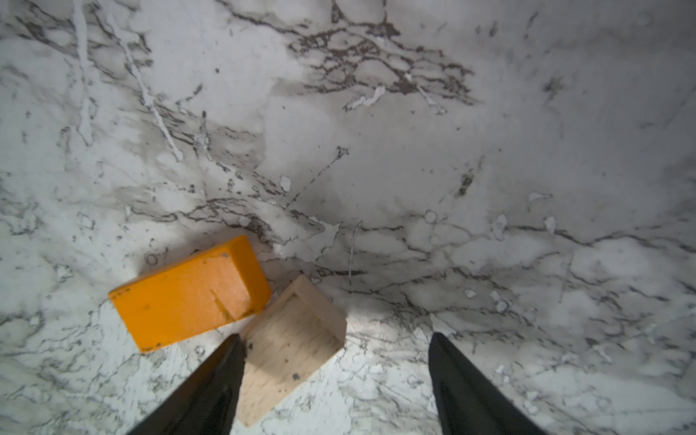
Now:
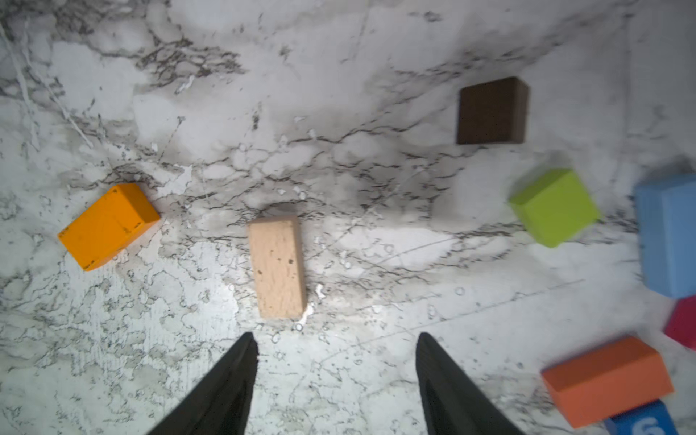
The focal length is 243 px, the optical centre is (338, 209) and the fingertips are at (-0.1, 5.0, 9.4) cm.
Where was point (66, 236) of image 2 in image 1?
[122, 299]
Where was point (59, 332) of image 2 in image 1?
[73, 401]
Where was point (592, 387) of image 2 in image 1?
out of view
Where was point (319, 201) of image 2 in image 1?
[523, 319]
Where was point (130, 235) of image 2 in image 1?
[229, 321]
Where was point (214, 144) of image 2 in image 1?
[386, 202]
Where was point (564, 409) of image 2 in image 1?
out of view
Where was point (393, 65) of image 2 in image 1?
out of view
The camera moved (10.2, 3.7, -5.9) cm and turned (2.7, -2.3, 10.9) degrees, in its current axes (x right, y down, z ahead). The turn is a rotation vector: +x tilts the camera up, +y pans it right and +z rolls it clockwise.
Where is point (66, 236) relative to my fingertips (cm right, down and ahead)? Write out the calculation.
Same point in image 1: (122, 299)
Lens distortion: small
Corrected for the turn = (122, 299) rotated by (-2.7, 2.3, -10.9) degrees = (156, 347)
Shift in y = 347 - 236 = 111 px
Pixels from centre = 347 - 209 = 138 px
Depth = (focal length × move down - pixels from centre × move ahead) / shift = (243 × 3.7 - 138 × (-5.9)) / 111 = (899.1 - (-814.2)) / 111 = 1713.3 / 111 = 15.4 cm
Right of the camera = (x - centre x) × depth / focal length = (66 - 338) × 15.4 / 243 = -17.2 cm
Down from the camera = (y - centre y) × depth / focal length = (236 - 209) × 15.4 / 243 = 1.7 cm
Offset = (right, down, depth) - fingertips = (-17.2, 1.7, 15.4) - (-0.1, 5.0, 9.4) = (-17.1, -3.3, 6.0) cm
Between the fingers? no
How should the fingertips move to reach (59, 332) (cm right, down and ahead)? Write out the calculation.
Same point in image 1: (73, 401)
Lens distortion: small
Corrected for the turn = (73, 401) rotated by (-2.7, 2.3, -10.9) degrees = (124, 459)
Shift in y = 459 - 332 = 127 px
Pixels from centre = 459 - 209 = 250 px
Depth = (focal length × move down - pixels from centre × move ahead) / shift = (243 × 3.7 - 250 × (-5.9)) / 127 = (899.1 - (-1475)) / 127 = 2374.1 / 127 = 18.7 cm
Right of the camera ≈ -21.4 cm
Down from the camera ≈ 8.9 cm
Offset = (right, down, depth) - fingertips = (-21.4, 8.9, 18.7) - (-0.1, 5.0, 9.4) = (-21.3, 3.9, 9.3) cm
Between the fingers? no
